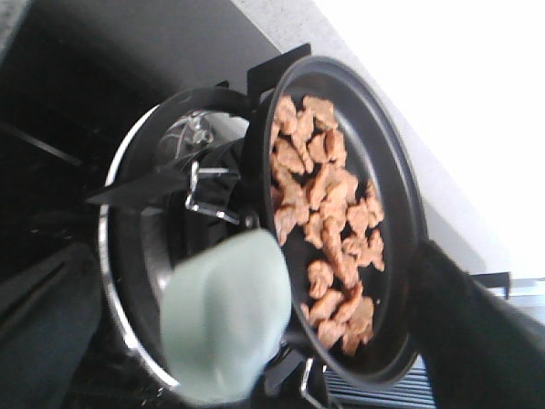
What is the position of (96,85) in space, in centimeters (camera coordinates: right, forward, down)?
(-8.7, 22.0, -5.9)

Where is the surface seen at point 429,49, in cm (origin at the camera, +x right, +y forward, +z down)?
(16.6, 47.0, -16.3)

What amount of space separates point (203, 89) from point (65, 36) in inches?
2.98

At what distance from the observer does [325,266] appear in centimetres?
22.7

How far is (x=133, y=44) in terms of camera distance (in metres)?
0.244

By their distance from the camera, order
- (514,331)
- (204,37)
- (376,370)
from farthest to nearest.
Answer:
(204,37) > (376,370) > (514,331)

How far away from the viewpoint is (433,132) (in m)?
0.610

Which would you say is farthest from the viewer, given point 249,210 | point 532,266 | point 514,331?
point 532,266

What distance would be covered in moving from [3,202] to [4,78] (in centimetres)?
5.3

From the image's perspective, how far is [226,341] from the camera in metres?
0.096

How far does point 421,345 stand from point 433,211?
541 mm

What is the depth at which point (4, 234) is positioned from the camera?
0.579ft

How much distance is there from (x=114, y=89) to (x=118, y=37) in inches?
1.23

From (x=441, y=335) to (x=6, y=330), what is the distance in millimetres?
74

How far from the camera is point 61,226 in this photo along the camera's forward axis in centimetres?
19.5

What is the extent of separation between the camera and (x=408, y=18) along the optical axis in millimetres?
437

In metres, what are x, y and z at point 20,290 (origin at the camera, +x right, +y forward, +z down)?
(-0.044, 0.078, 0.015)

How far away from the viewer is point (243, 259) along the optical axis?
0.116 metres

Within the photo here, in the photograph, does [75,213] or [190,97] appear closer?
[75,213]

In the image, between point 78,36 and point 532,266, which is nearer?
point 78,36

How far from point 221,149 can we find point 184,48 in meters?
0.083

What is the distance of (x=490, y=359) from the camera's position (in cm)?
7.4
